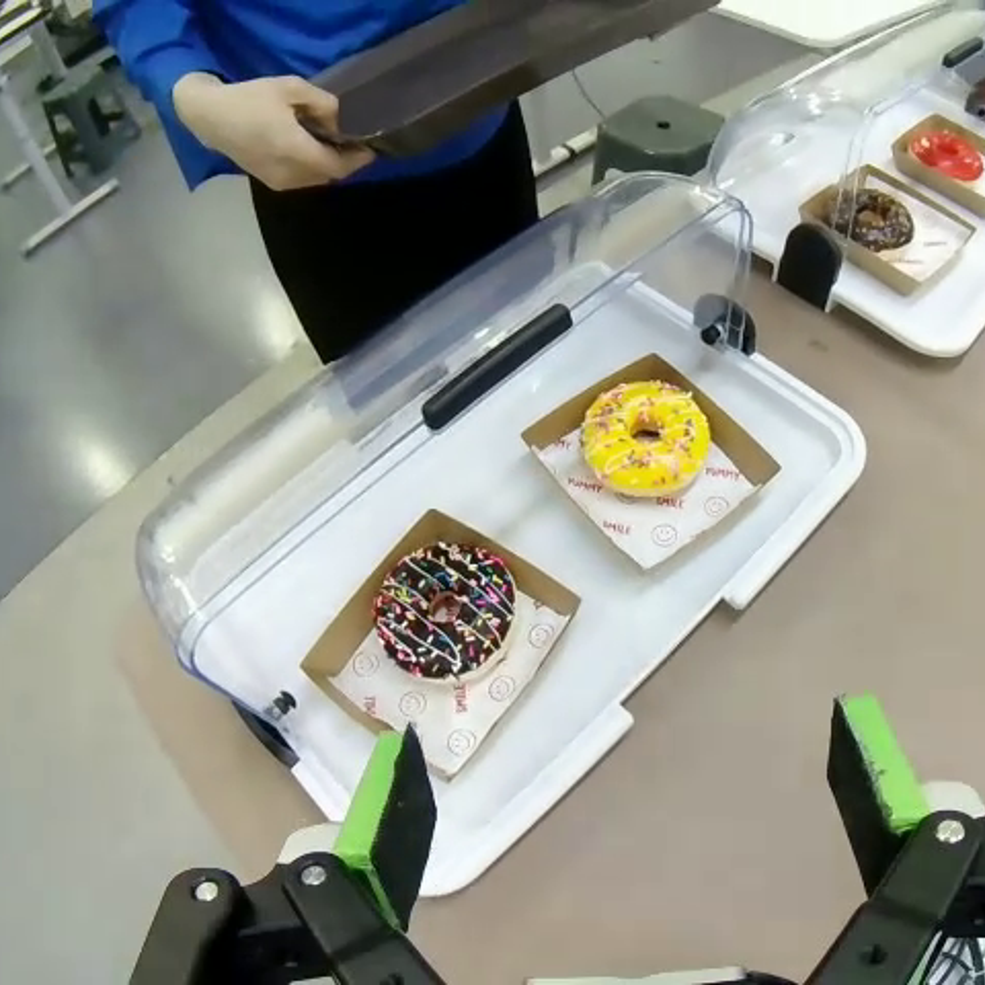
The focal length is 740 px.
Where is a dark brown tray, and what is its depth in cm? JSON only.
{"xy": [411, 91], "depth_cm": 46.3}
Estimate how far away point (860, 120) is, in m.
0.505
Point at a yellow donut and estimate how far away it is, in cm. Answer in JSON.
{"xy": [645, 429], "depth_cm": 55.6}
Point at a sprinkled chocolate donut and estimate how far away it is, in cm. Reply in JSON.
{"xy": [444, 606], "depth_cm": 46.7}
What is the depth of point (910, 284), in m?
0.623
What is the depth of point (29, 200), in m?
2.401
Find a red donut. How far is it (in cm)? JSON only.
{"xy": [936, 148], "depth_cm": 71.4}
